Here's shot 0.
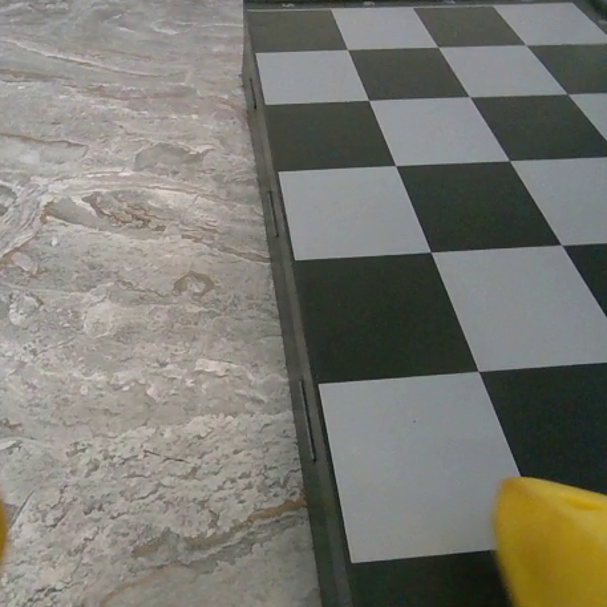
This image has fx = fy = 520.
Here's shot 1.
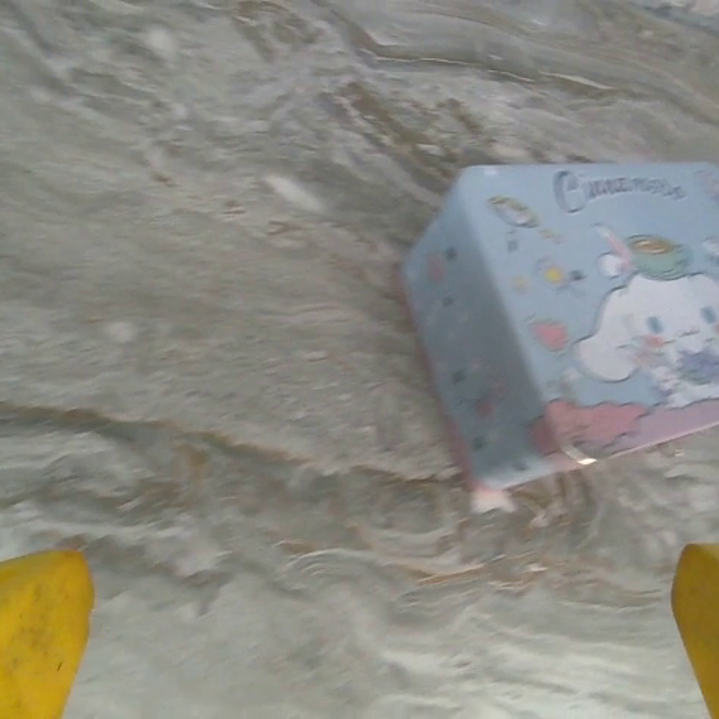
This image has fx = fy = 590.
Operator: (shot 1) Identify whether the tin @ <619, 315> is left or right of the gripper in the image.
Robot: Right, no doubt.
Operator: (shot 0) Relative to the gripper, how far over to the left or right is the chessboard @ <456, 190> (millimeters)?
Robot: Looks like 67 millimeters to the right.
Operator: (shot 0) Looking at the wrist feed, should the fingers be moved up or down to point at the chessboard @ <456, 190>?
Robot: Up, in the image.
